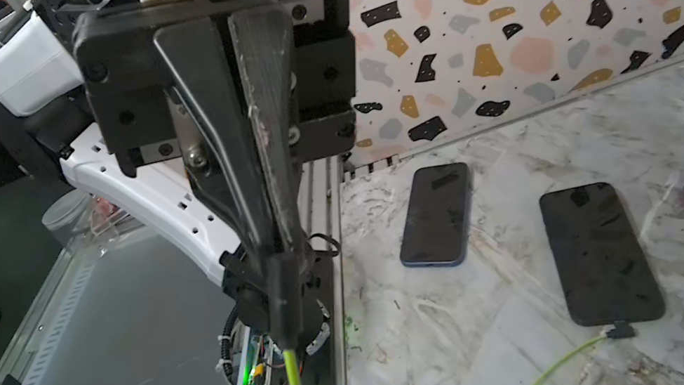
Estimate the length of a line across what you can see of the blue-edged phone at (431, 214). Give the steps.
Physical size: about 6.9 cm
Endpoints: (407, 212), (467, 217)
Size in pixels = sqrt((467 - 407)^2 + (217 - 212)^2) = 60 px
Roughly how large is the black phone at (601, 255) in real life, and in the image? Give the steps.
Physical size: about 14.0 cm
Endpoints: (582, 185), (620, 320)
Size in pixels = sqrt((620 - 582)^2 + (320 - 185)^2) = 140 px
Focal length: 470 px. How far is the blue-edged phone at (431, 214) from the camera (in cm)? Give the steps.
Distance = focal length * physical size / size in pixels = 470 * 6.9 / 60 = 54.0 cm
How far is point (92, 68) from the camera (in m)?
0.161
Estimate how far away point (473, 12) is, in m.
0.648
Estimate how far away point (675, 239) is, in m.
0.429
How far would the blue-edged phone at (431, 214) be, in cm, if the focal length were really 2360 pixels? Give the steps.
Distance = focal length * physical size / size in pixels = 2360 * 6.9 / 60 = 271.4 cm
